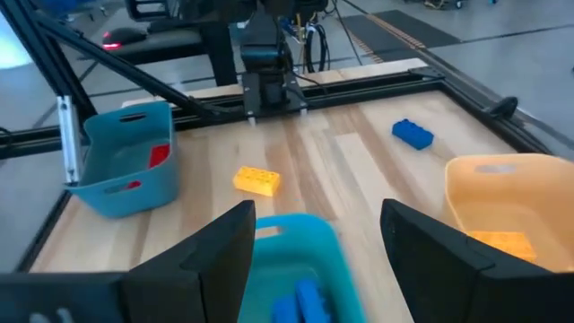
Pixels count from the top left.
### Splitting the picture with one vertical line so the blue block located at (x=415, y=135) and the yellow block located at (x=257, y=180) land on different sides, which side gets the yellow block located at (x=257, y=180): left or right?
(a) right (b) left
(b) left

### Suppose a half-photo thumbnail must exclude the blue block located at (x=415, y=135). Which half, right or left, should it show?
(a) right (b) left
(b) left

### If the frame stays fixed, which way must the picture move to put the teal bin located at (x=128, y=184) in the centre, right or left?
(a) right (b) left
(a) right

